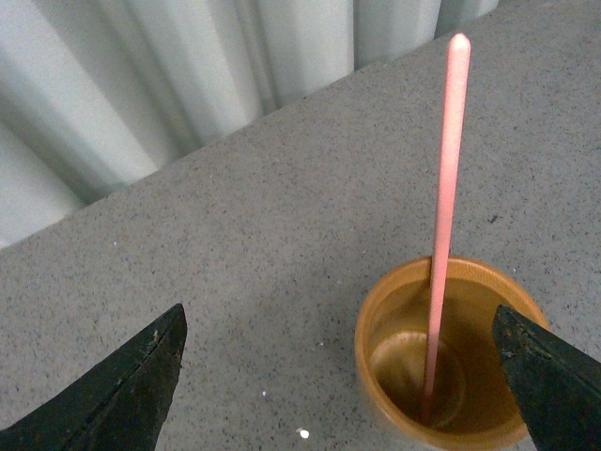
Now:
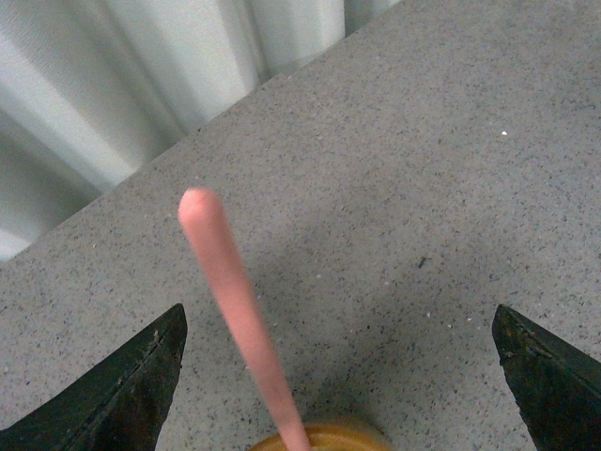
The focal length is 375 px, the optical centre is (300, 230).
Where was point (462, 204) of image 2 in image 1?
[532, 178]
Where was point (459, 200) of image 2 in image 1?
[529, 175]
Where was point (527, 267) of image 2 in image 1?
[586, 233]
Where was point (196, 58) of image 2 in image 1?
[316, 36]
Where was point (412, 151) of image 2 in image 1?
[490, 133]
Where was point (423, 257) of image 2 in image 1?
[495, 215]
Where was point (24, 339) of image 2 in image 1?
[151, 240]
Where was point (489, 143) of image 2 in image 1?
[559, 134]
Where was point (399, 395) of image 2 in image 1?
hidden
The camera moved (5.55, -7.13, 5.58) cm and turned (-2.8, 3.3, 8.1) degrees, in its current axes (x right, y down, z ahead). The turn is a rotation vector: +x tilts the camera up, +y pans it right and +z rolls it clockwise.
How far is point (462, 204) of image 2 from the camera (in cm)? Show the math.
Match in image 1: (532, 178)
Lens distortion: small
Corrected for the turn = (532, 178) rotated by (2.8, -3.3, -8.1) degrees = (495, 131)
Shift in y = 131 - 204 = -73 px
Pixels from centre = 131 - 230 = -99 px
Depth = (focal length · move down - pixels from centre · move ahead) / shift = (375 · (-7.13) - (-99) · 5.58) / (-73) = (-2673.75 - (-552.42)) / (-73) = -2121.33 / (-73) = 29.1 cm
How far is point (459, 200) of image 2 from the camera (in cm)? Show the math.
Match in image 1: (529, 175)
Lens distortion: small
Corrected for the turn = (529, 175) rotated by (2.8, -3.3, -8.1) degrees = (492, 129)
Shift in y = 129 - 200 = -71 px
Pixels from centre = 129 - 230 = -101 px
Depth = (focal length · move down - pixels from centre · move ahead) / shift = (375 · (-7.13) - (-101) · 5.58) / (-71) = (-2673.75 - (-563.58)) / (-71) = -2110.17 / (-71) = 29.7 cm
